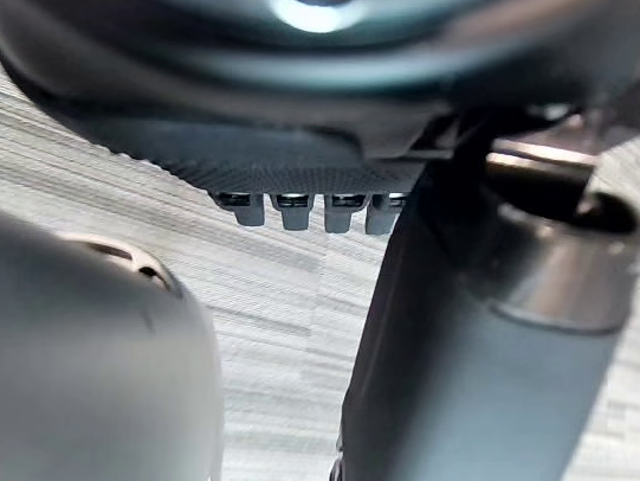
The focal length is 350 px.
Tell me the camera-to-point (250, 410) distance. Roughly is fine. Approximately 53 cm
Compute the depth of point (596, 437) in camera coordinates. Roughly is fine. Approximately 83 cm
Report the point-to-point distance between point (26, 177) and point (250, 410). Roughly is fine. Approximately 46 cm
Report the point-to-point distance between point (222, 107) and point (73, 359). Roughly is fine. Approximately 15 cm
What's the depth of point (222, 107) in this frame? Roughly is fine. Approximately 4 cm
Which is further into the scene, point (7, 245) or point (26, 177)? Point (26, 177)
